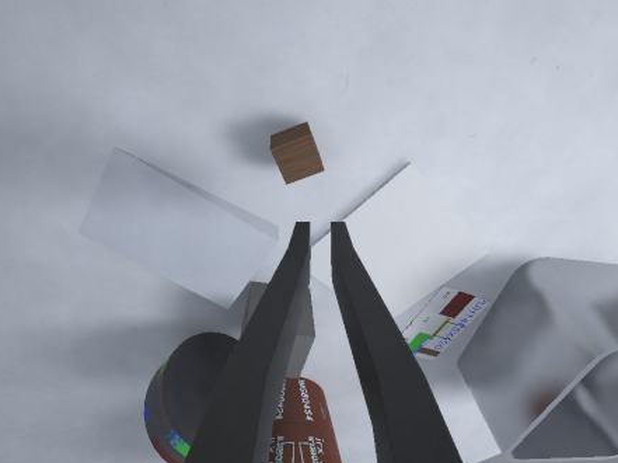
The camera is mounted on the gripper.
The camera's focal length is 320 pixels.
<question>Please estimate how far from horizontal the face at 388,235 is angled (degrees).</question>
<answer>0</answer>
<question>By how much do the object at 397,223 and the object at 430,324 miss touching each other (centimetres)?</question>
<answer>0.6</answer>
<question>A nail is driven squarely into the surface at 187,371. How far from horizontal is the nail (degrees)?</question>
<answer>0</answer>
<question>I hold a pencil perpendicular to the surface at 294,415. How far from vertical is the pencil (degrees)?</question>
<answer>82</answer>
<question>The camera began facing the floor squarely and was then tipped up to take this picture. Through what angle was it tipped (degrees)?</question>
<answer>36</answer>
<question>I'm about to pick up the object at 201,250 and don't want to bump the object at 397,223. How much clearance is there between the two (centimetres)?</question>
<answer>2.4</answer>
